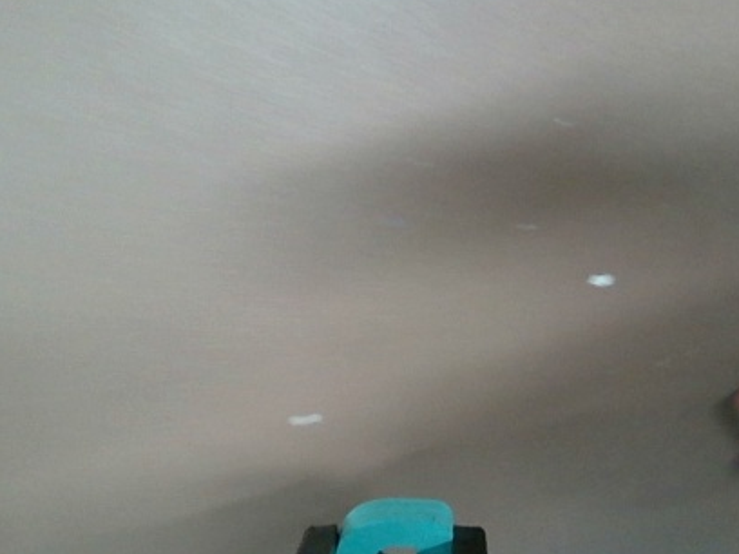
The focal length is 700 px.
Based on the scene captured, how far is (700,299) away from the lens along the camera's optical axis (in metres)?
0.166

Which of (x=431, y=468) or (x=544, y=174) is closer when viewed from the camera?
(x=544, y=174)

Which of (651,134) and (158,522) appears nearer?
(651,134)

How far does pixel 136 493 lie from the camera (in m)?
0.202

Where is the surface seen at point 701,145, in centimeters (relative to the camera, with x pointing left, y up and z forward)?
(-7.7, 3.0, 15.7)

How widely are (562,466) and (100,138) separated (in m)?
0.143

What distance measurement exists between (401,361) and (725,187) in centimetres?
8.9

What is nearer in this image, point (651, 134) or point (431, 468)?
point (651, 134)

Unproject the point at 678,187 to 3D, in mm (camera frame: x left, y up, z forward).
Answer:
(-73, 21, 160)

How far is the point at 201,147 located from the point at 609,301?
0.106 m

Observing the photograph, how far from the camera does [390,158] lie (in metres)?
0.168

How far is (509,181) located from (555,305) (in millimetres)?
33

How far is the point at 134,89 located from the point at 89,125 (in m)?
0.015

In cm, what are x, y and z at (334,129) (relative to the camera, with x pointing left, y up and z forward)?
(0.8, 3.5, 16.8)

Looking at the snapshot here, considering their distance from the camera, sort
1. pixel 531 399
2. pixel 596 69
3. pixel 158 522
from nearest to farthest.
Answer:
1. pixel 596 69
2. pixel 531 399
3. pixel 158 522

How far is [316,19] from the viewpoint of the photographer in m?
0.162

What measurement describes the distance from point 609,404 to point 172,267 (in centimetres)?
11.7

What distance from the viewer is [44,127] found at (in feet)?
0.584

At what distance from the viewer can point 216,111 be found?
171 mm

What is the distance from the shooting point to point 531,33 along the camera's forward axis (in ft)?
0.513

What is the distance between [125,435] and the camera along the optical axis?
19.7 cm

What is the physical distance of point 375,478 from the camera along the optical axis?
19.0 cm

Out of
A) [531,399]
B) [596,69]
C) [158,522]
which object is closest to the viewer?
[596,69]
